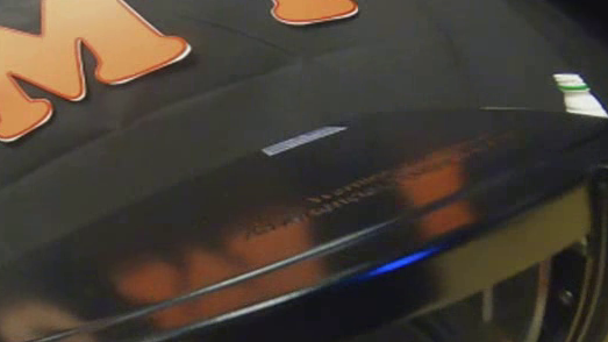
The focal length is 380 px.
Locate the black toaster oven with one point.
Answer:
(276,263)

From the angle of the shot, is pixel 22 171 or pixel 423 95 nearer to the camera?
pixel 22 171

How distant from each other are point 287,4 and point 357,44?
0.14m

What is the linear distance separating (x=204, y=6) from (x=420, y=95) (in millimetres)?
404

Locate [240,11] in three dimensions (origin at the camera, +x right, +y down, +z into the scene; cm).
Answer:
(-7.3, -31.0, 58.7)

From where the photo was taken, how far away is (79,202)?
57.7 centimetres

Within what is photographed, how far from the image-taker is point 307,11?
24.07 inches

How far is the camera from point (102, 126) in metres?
0.57

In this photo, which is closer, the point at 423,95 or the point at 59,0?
the point at 59,0

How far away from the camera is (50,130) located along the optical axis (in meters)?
0.54

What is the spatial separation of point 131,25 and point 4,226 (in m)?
0.49

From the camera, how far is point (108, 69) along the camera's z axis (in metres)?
0.55

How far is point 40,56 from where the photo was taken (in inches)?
20.22

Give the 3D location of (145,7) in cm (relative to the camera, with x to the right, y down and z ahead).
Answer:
(-21.6, -32.6, 54.6)

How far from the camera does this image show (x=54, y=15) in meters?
0.51

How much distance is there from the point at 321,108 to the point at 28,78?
0.50 meters

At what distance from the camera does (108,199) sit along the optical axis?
1.936 ft
